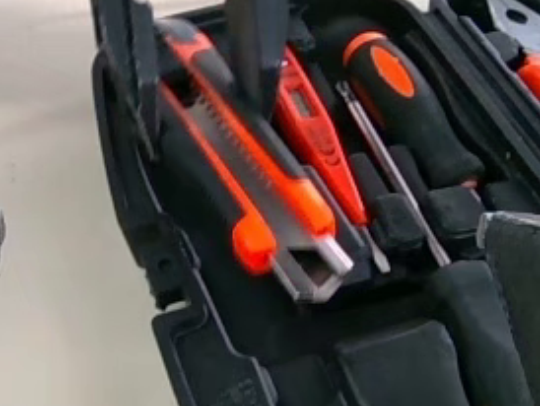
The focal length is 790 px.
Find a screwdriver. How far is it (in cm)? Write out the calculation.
Position in the image: (383, 75)
Edges: (378, 122), (428, 86)
Size in pixels = √((428 - 378)² + (122 - 86)²) = 62 px
True size ≈ 2.2 cm
Distance from the camera = focal length · true size / size in pixels = 790 · 2.2 / 62 = 28.0 cm
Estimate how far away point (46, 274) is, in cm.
26.4
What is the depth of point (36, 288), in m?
0.260
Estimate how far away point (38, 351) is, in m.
0.245
